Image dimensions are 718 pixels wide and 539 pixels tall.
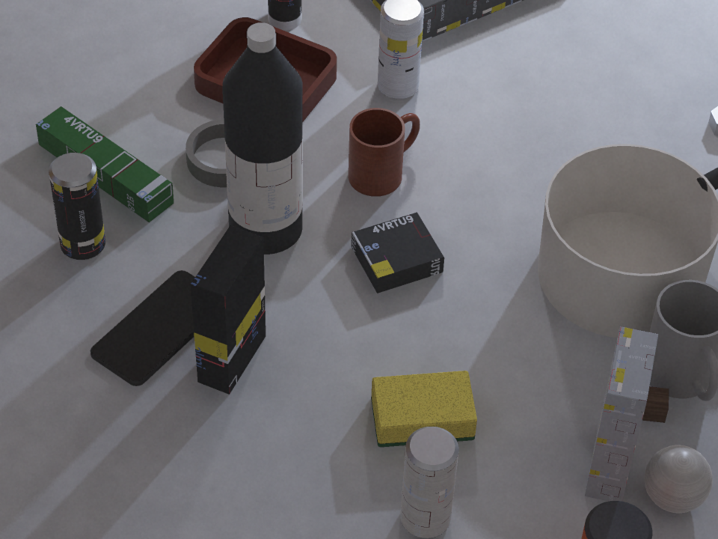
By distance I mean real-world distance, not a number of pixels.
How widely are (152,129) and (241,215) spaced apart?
0.237 m

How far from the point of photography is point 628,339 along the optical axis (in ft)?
5.987

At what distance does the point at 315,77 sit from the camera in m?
2.320

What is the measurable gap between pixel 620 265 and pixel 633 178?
10.4 centimetres

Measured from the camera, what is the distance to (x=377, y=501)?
1912mm

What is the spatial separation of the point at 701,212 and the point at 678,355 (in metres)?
0.219

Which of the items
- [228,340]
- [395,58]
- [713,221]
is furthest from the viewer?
[395,58]

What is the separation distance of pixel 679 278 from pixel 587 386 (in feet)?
0.518

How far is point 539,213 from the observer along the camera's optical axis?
7.157ft

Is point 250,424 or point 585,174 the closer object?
point 250,424

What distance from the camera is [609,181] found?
2.141 m

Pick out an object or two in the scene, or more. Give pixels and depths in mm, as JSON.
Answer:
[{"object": "can", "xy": [400, 48], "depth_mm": 2230}]

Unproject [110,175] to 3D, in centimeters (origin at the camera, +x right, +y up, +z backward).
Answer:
(-29.6, 11.2, -215.4)

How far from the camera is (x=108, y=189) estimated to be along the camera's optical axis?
2176 millimetres

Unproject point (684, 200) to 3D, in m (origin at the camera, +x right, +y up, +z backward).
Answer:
(0.381, 0.081, -2.117)

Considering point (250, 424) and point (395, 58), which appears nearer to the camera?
point (250, 424)

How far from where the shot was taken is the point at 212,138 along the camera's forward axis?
2248 millimetres

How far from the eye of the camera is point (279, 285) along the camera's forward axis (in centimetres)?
209.9
